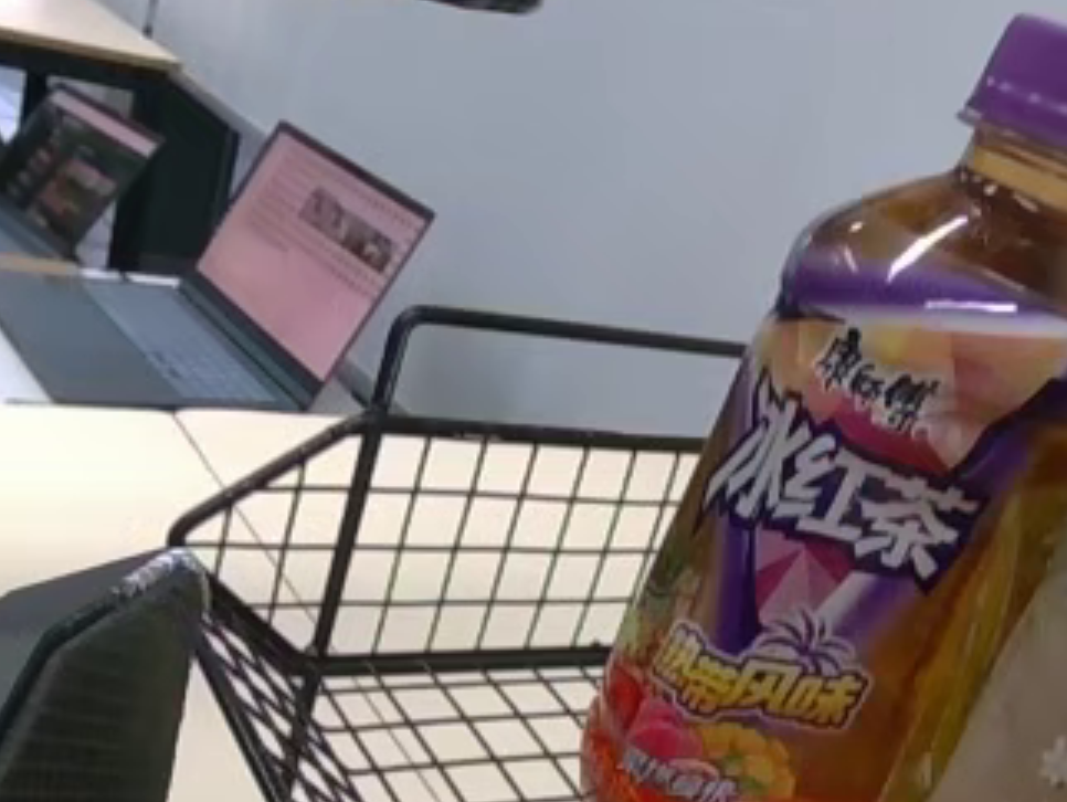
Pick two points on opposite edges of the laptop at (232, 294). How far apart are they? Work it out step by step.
Real size ≈ 35.1 cm
Edge pixels: (42, 381), (422, 208)
Apparent size = √((422 - 42)² + (381 - 208)²) = 418 px
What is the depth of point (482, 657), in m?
0.292
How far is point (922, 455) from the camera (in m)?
0.182
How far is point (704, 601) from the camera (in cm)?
20.7
